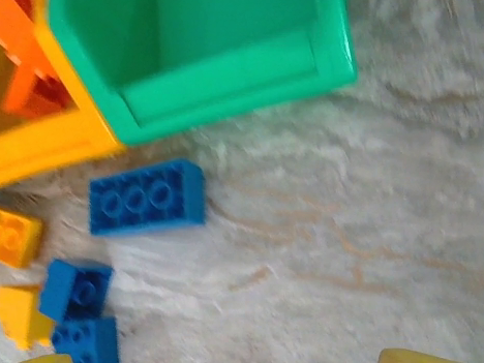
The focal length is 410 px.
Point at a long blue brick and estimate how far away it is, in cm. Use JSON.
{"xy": [146, 198], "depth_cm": 21.2}
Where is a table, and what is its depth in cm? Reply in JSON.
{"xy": [386, 229], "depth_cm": 18.0}
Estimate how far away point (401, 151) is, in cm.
18.1
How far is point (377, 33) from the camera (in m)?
0.192
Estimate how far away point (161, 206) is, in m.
0.206
